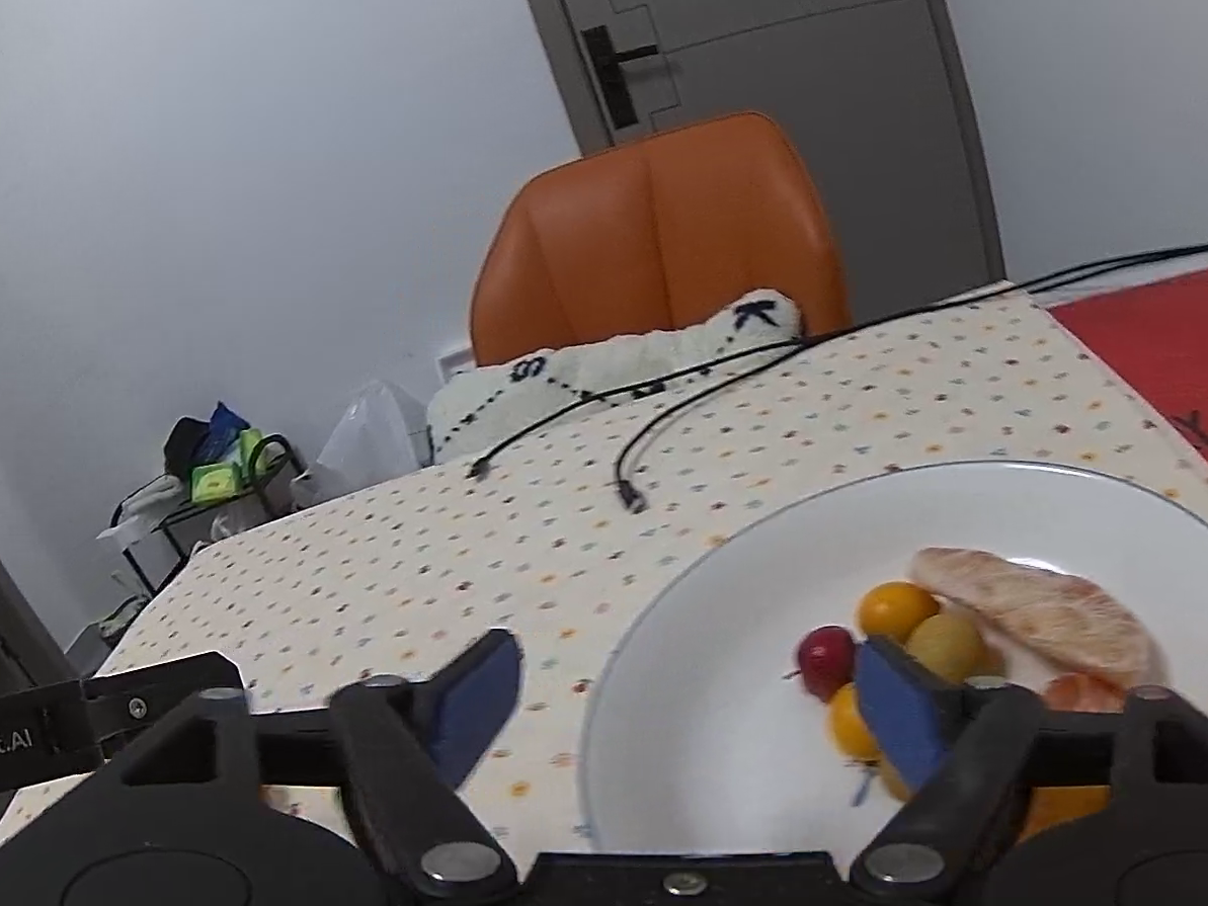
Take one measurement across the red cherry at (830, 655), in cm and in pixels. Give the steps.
True span ≈ 2.1 cm
Opposite edges: (802, 680), (853, 637)
Span in pixels = √((853 − 802)² + (680 − 637)²) = 67 px
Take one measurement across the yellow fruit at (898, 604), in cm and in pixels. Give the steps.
True span ≈ 2.3 cm
Opposite edges: (867, 635), (918, 587)
Span in pixels = √((918 − 867)² + (635 − 587)²) = 70 px
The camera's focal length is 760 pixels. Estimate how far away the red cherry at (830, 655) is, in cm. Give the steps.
Distance = focal length × true span / span in pixels = 760 × 2.1 / 67 = 23.8 cm
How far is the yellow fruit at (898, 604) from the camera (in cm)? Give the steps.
Distance = focal length × true span / span in pixels = 760 × 2.3 / 70 = 25.0 cm
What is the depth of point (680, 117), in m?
1.524
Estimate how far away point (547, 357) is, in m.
0.850
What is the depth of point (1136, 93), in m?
0.872
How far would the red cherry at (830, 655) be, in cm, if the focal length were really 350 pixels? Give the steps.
Distance = focal length × true span / span in pixels = 350 × 2.1 / 67 = 11.0 cm
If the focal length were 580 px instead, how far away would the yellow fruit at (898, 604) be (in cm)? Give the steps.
Distance = focal length × true span / span in pixels = 580 × 2.3 / 70 = 19.1 cm
